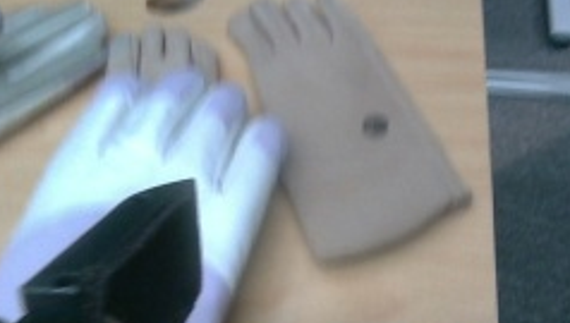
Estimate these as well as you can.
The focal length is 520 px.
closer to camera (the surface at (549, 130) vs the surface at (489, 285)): the surface at (489, 285)
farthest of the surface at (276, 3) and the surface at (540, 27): the surface at (540, 27)
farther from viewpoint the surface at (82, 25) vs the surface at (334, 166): the surface at (82, 25)
